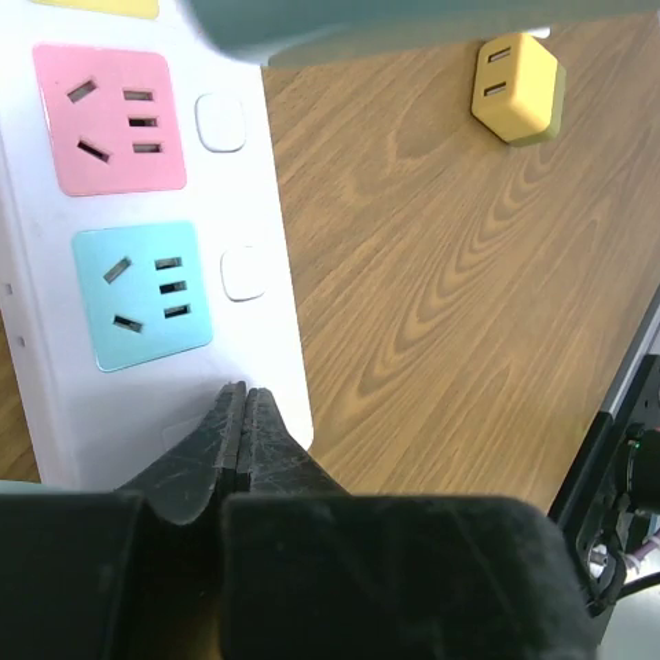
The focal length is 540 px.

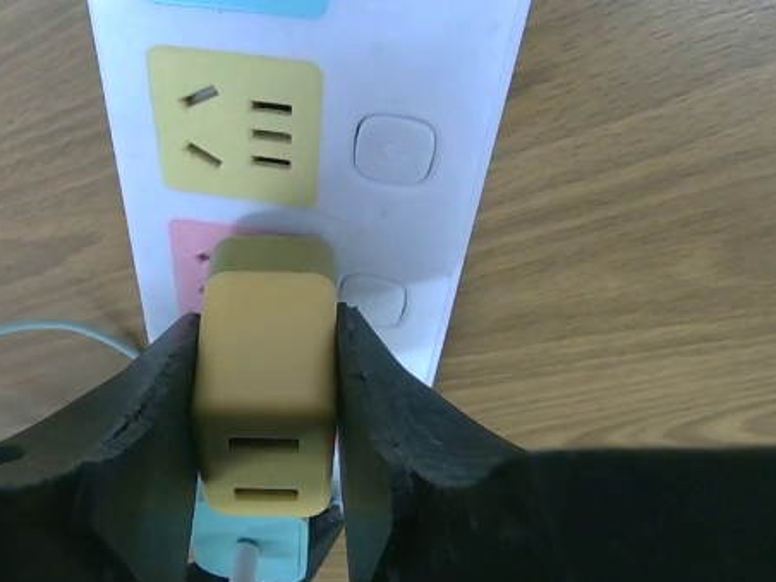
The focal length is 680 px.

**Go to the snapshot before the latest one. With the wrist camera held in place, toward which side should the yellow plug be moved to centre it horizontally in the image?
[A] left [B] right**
A

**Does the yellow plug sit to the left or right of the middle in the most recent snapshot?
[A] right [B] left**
B

